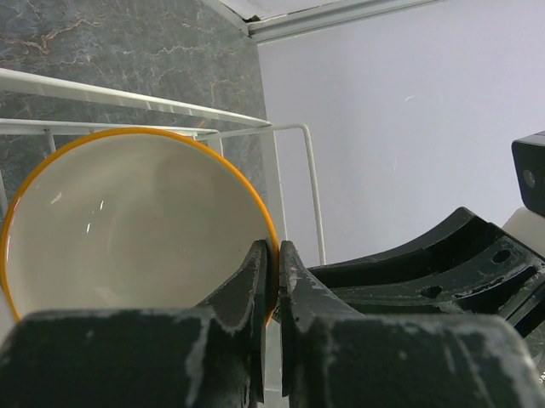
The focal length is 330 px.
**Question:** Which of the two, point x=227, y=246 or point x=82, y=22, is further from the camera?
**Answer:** point x=82, y=22

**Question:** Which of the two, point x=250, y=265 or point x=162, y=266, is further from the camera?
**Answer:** point x=162, y=266

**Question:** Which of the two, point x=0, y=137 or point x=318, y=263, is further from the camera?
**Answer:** point x=318, y=263

